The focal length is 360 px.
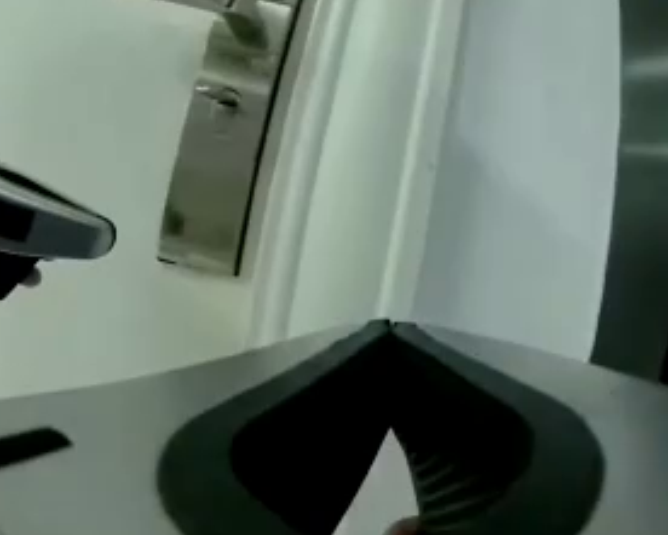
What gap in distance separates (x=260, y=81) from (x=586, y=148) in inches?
11.67

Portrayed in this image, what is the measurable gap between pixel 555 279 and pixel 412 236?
0.144m

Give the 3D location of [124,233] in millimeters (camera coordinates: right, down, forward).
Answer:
(-182, -21, 308)

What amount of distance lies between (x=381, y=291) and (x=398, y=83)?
0.494 feet

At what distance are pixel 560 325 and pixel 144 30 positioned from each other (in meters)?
0.459

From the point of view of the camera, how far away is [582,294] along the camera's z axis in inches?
11.46

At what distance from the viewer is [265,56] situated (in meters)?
0.269

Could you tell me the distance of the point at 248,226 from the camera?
300 mm

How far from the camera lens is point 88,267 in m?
0.314

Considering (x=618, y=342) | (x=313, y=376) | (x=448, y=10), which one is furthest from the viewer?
(x=618, y=342)

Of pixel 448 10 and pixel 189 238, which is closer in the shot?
pixel 448 10

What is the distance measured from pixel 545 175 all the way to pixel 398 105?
5.70 inches

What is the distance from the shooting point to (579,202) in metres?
0.276

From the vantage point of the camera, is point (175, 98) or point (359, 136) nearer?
point (359, 136)

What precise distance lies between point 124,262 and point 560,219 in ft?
1.240

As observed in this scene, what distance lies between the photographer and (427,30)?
0.225m

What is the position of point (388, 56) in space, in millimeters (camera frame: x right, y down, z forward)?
(38, -153, 235)

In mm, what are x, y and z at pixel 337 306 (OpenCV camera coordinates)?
(2, 28, 269)

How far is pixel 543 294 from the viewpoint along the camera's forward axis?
28.9 cm

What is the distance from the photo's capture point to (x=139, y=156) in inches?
11.63

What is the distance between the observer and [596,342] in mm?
295

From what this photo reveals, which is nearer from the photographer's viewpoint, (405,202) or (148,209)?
(405,202)

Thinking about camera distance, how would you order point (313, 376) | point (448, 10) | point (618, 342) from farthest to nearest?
point (618, 342)
point (448, 10)
point (313, 376)
